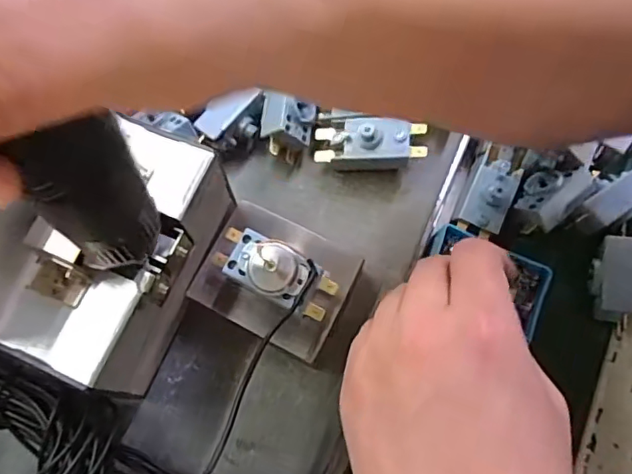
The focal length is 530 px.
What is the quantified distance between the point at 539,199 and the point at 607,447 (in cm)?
14.7

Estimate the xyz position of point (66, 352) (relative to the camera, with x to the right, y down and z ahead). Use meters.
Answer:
(-0.111, 0.052, 0.231)

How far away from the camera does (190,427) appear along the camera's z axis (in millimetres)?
294

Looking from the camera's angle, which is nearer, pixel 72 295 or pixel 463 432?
pixel 463 432

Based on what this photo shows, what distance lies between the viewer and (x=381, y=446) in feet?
0.637

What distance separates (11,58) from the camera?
0.250 ft

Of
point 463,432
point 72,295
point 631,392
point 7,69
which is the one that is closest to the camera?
point 7,69

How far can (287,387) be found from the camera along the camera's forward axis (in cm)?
30.5

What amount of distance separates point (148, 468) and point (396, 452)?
15.3cm

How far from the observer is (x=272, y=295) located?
27.6 cm

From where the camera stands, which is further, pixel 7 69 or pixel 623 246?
pixel 623 246

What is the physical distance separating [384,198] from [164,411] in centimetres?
18.2

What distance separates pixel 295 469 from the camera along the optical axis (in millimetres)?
290

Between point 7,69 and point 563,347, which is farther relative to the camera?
point 563,347

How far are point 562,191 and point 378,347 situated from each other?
20.3 cm

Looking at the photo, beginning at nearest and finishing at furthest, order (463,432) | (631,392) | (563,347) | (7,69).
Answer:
1. (7,69)
2. (463,432)
3. (631,392)
4. (563,347)

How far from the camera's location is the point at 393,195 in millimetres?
340

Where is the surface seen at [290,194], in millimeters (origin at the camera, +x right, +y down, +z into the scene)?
(-17, -27, 337)

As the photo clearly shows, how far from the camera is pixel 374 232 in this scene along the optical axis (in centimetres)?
33.6

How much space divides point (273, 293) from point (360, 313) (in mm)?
64

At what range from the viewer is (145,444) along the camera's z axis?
28.5 centimetres

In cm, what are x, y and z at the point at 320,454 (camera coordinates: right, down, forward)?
(0.1, 11.9, 29.5)

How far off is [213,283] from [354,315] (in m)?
0.084
